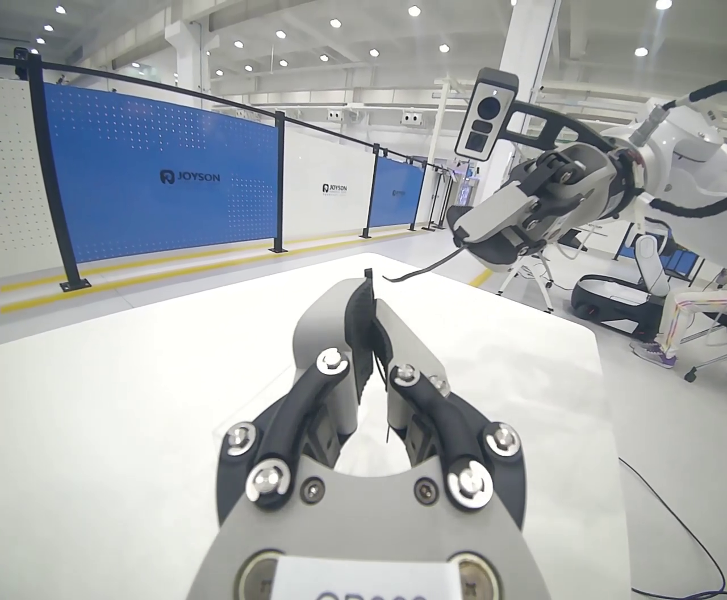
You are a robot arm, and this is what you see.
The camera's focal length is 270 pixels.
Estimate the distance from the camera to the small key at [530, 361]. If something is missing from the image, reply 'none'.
none
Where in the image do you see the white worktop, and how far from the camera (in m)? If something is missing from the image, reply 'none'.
[171, 369], 0.28 m
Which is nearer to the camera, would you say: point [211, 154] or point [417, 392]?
Point [417, 392].
